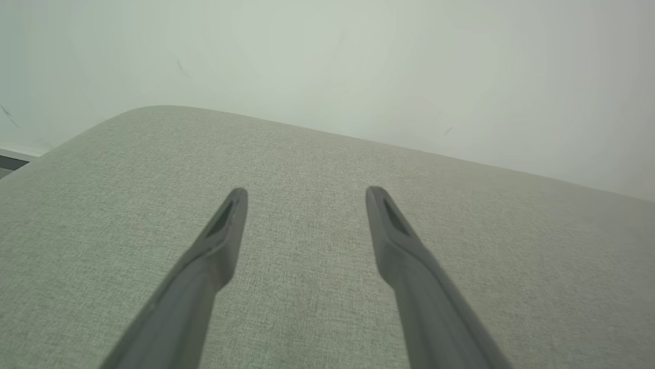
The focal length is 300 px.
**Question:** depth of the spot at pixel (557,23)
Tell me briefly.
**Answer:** The depth is 54.6 centimetres.

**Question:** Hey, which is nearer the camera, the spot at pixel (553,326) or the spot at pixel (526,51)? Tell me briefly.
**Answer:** Should be the spot at pixel (553,326).

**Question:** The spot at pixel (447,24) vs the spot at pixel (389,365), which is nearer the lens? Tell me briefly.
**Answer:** The spot at pixel (389,365) is in front.

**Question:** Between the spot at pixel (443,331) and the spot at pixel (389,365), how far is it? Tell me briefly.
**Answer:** I get 14.8 centimetres.

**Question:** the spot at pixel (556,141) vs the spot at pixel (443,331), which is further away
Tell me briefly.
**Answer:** I think the spot at pixel (556,141).

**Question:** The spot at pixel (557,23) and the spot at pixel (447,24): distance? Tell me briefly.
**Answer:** The distance is about 19.5 centimetres.

